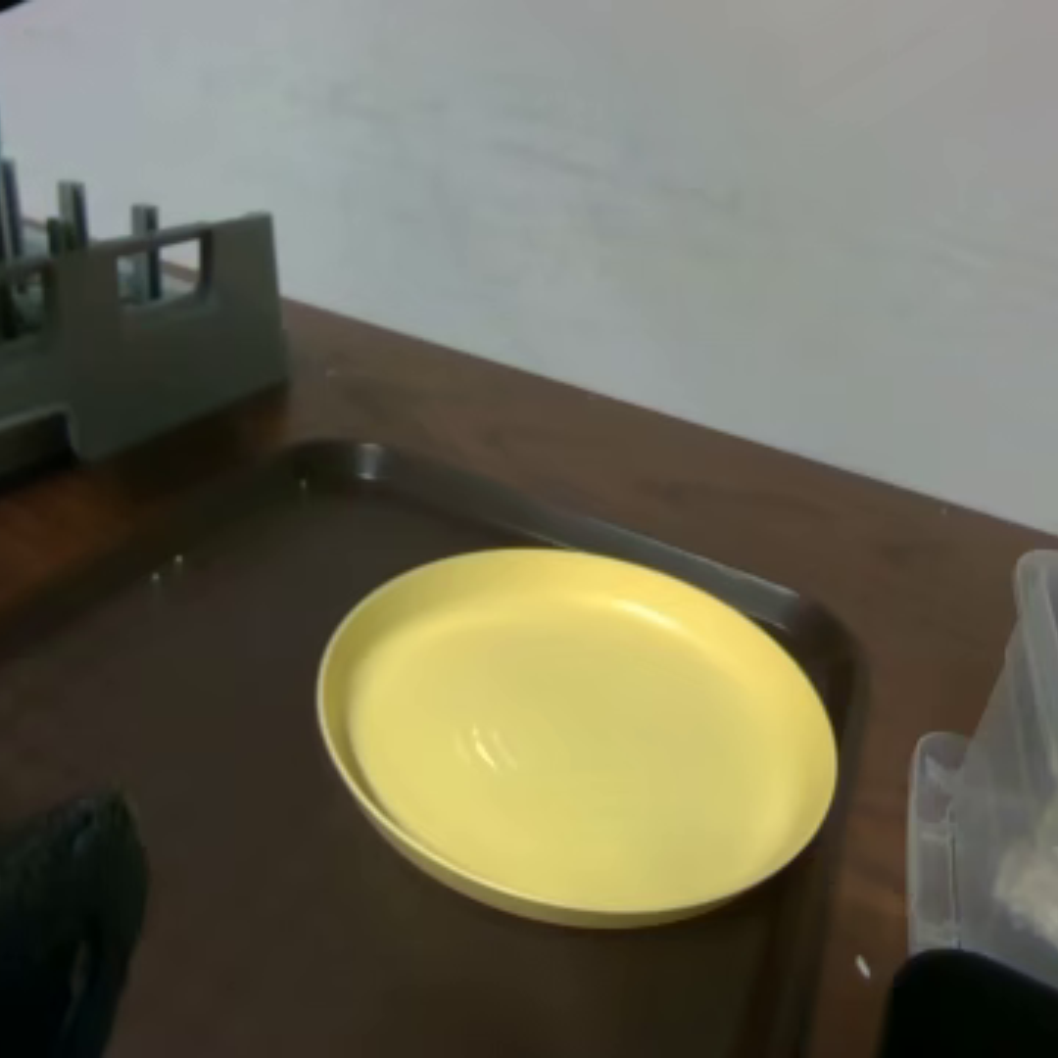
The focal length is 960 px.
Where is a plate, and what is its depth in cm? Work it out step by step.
Location: (574, 721)
Endpoints: (322, 676), (826, 802)
Apparent size = √((826 − 322)² + (802 − 676)²) = 520 px
Real size ≈ 18.0 cm
Depth = focal length × real size ÷ apparent size = 960 × 18.0 ÷ 520 = 33.2 cm
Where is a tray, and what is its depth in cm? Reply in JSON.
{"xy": [312, 953], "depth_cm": 26.0}
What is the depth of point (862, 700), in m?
0.40
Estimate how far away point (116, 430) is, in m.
0.46
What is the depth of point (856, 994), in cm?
28.2
